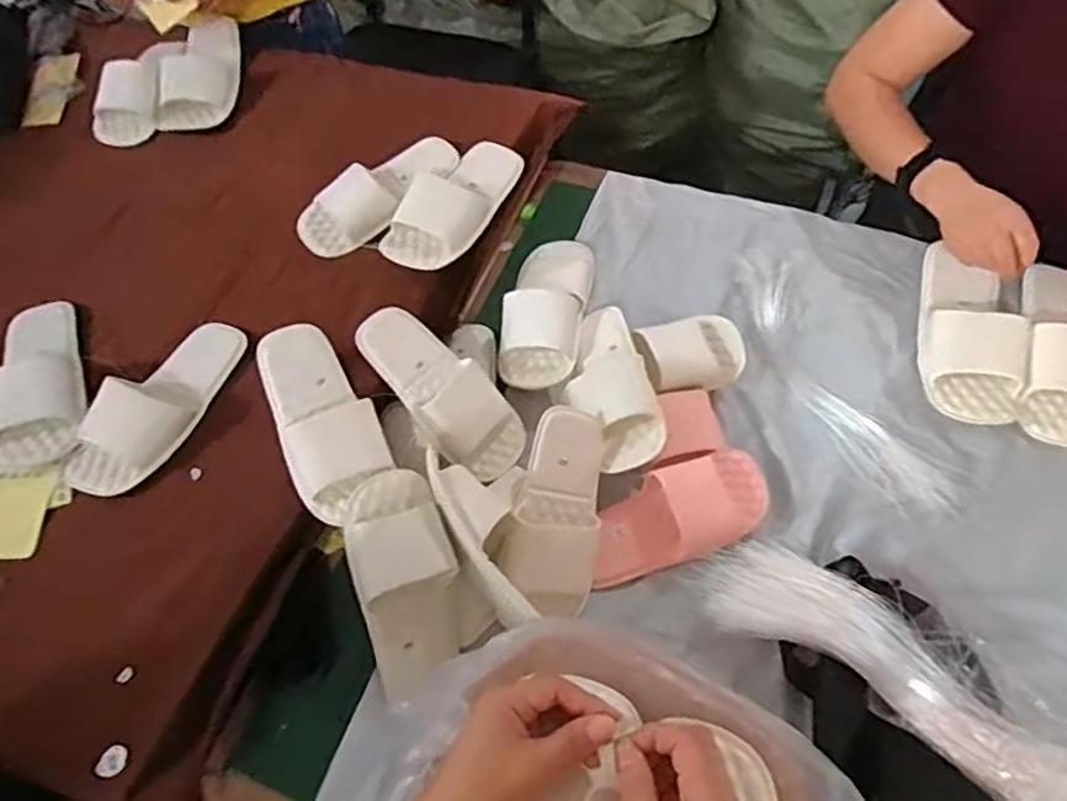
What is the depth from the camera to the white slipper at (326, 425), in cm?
78.7
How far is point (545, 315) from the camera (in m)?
0.914
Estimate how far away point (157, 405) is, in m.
0.794
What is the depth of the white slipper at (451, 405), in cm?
82.7
